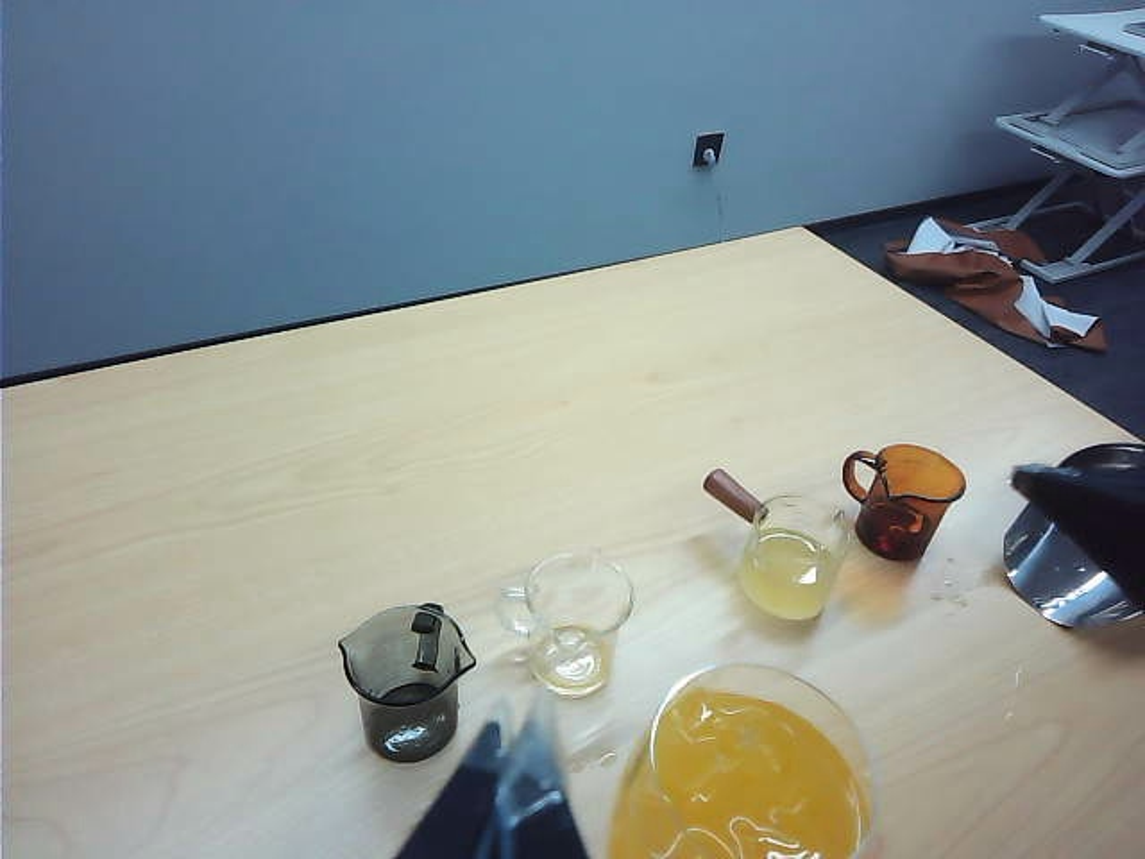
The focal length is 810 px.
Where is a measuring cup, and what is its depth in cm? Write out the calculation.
Location: (407, 657)
Endpoints: (392, 610), (436, 750)
Span in the image = sqrt((436 - 392)**2 + (750 - 610)**2) = 147 px
Actual span ~ 7.7 cm
Depth = focal length * actual span / span in the image = 810 * 7.7 / 147 = 42.4 cm
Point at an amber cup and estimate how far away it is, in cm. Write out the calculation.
Location: (913, 491)
Endpoints: (861, 541), (923, 447)
Span in the image = sqrt((923 - 861)**2 + (541 - 447)**2) = 113 px
Actual span ~ 7.9 cm
Depth = focal length * actual span / span in the image = 810 * 7.9 / 113 = 56.6 cm
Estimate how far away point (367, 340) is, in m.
0.727
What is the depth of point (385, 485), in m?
0.587
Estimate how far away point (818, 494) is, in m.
0.619
